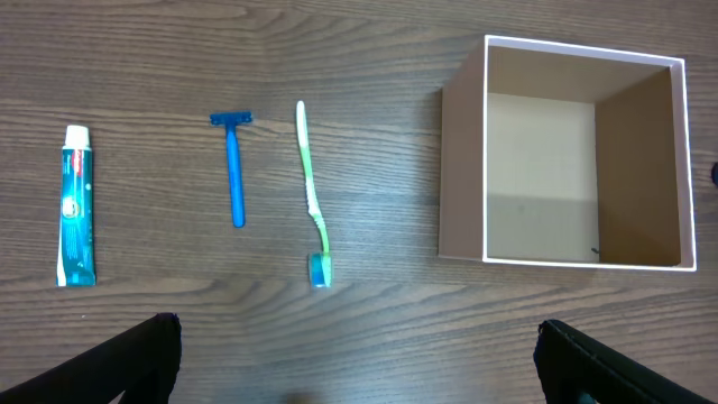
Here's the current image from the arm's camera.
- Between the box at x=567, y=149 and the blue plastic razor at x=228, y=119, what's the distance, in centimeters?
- Approximately 36.9 centimeters.
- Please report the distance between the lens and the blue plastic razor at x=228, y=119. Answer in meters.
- The depth is 0.359 meters.
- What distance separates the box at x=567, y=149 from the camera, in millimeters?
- That's 410 millimeters.
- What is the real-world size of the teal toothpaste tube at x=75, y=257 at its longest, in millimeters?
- Estimated 145 millimeters.
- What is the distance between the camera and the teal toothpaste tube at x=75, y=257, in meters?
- 0.327 meters, roughly.
